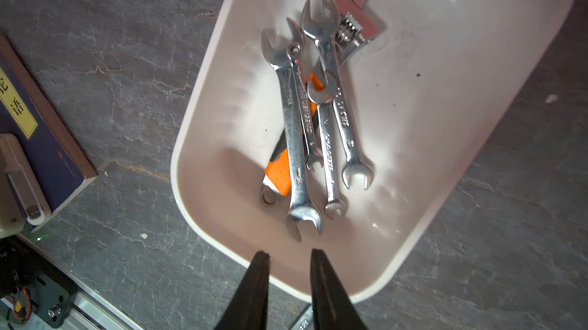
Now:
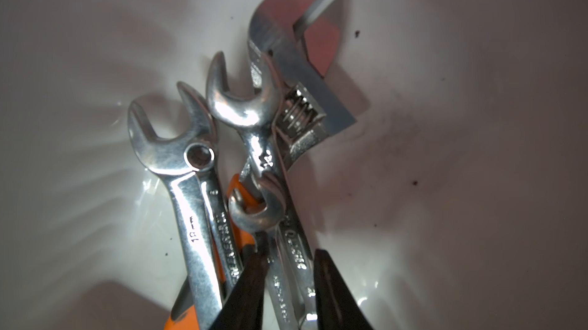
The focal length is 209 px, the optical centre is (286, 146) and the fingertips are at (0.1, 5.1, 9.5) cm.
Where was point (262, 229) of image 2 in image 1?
[323, 101]
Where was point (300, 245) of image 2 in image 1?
[345, 111]
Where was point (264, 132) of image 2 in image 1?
[328, 40]
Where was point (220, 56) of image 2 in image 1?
[308, 1]
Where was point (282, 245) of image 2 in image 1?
[335, 111]
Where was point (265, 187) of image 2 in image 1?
[327, 76]
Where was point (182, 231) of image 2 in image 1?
[283, 98]
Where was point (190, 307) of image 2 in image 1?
[283, 150]
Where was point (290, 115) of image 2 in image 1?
[341, 33]
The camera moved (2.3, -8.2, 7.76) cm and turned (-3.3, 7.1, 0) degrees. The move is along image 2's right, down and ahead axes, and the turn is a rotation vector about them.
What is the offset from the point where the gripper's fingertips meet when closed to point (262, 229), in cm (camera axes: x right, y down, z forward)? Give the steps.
In image 1: (323, 101)
Lens distortion: small, but non-square pixels can throw off triangulation
Estimated depth ~ 8.7 cm
Right of the camera ~ -1.0 cm
Down from the camera ~ 3.2 cm
Offset = (right, down, depth) - fingertips = (-1.0, 3.2, 8.7) - (0.1, 5.1, 9.5) = (-1.1, -1.9, -0.8) cm
Between the fingers? no
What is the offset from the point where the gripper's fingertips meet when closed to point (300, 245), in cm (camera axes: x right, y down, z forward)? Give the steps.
In image 1: (345, 111)
Lens distortion: small
Without the rotation = (345, 111) rotated by (3.3, -7.1, 0) degrees = (318, 100)
Disparity in y = 100 - 245 = -145 px
Pixels from centre = 100 - 146 = -46 px
Depth = (focal length * move down - pixels from centre * move ahead) / disparity = (209 * (-8.2) - (-46) * 7.76) / (-145) = (-1713.8 - (-356.96)) / (-145) = -1356.84 / (-145) = 9.4 cm
Right of the camera ~ 0.6 cm
Down from the camera ~ 4.2 cm
Offset = (right, down, depth) - fingertips = (0.6, 4.2, 9.4) - (0.1, 5.1, 9.5) = (0.5, -0.9, -0.1) cm
Between the fingers? yes
